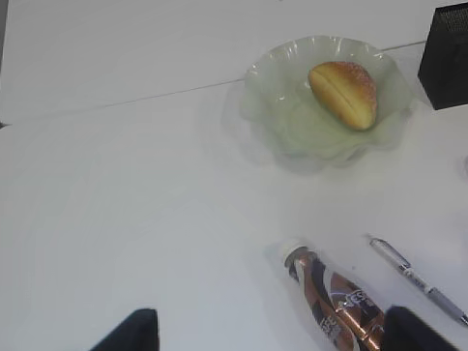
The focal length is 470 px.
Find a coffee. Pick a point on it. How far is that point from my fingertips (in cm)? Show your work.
Where the fingertips would meet: pixel (269, 342), depth ≈ 12.0 cm
Coffee: pixel (337, 309), depth ≈ 46.1 cm
Forward = object depth − fingertip depth = 46.1 − 12.0 = 34.1 cm
Right of the fingertips ≈ 7.3 cm
Down from the fingertips ≈ 5.9 cm
Straight-line distance = √(forward² + right² + down²) = √(34.1² + 7.3² + 5.9²) = 35.4 cm
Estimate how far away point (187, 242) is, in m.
0.575
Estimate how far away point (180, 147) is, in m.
0.652
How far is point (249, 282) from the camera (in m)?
0.541
